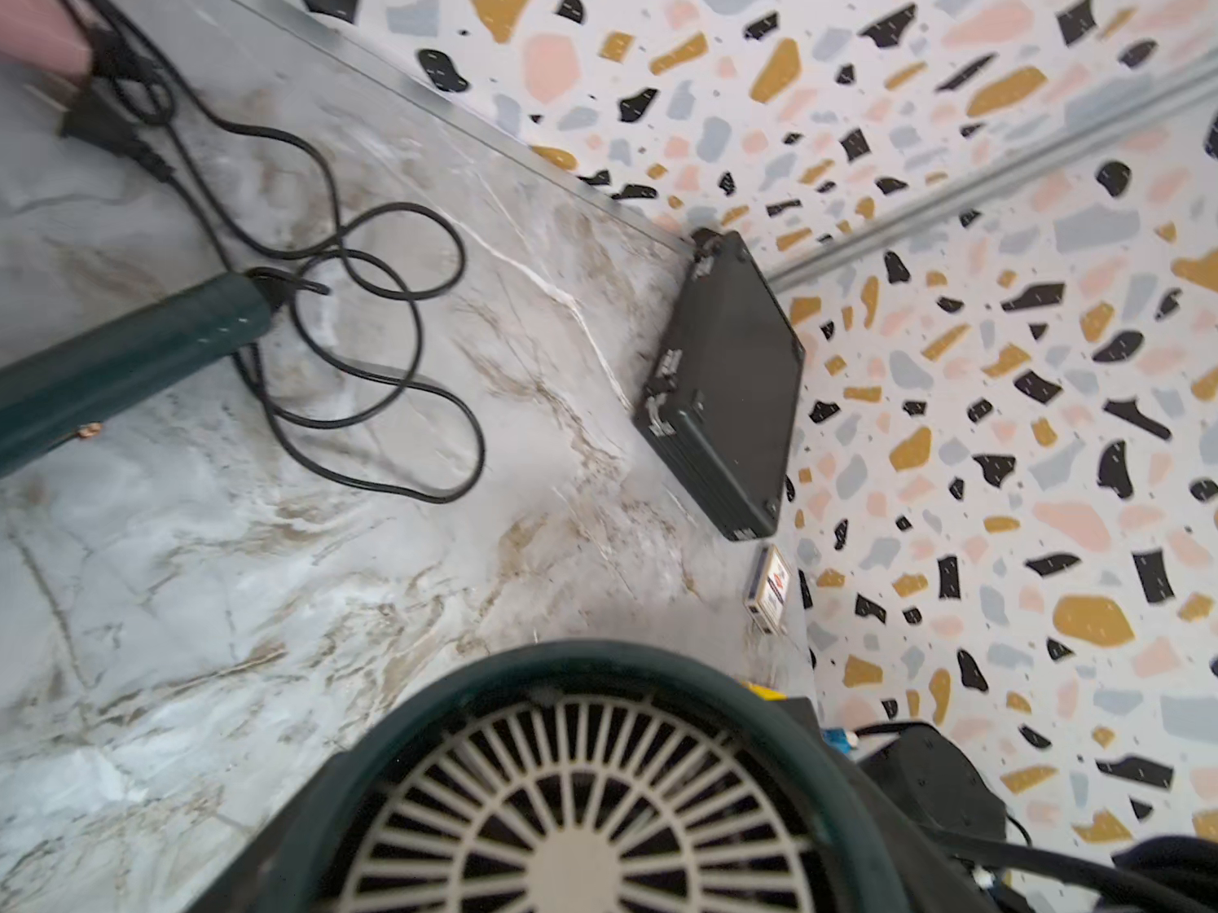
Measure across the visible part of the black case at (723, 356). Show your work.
Actual span ≈ 31.0 cm
Edges: (700, 506), (742, 239)
Span in pixels = √((742 − 700)² + (506 − 239)²) = 270 px
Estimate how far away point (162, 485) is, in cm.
27.4
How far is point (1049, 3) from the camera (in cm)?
46.1
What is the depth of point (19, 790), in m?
0.223
